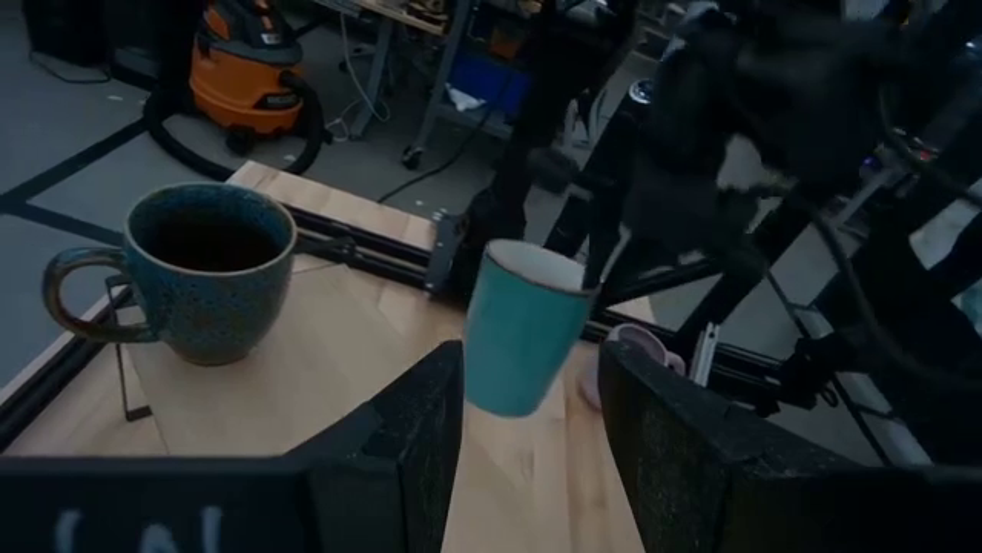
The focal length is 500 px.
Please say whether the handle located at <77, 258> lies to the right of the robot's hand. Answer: no
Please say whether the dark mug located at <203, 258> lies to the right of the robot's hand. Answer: no
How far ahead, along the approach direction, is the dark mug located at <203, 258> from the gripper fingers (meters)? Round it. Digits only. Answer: 0.26
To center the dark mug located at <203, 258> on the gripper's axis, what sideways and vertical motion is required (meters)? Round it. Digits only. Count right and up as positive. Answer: [-0.23, -0.06]
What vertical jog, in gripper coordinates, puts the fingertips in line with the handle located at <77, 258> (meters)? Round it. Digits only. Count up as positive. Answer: -0.03
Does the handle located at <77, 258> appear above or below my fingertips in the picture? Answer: above
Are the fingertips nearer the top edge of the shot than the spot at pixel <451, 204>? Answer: no
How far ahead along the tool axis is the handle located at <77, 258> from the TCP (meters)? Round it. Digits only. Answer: 0.17
